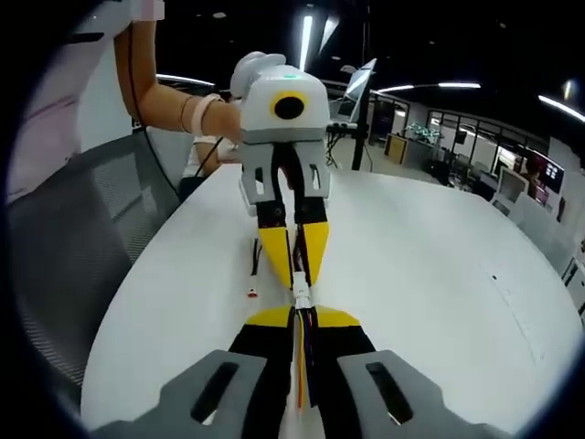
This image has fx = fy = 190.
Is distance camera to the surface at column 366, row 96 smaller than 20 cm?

no

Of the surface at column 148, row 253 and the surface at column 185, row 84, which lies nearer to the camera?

surface at column 148, row 253

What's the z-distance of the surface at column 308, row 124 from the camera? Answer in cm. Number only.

15

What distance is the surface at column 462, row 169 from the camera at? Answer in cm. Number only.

342

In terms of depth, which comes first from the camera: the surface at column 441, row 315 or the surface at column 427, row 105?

surface at column 441, row 315

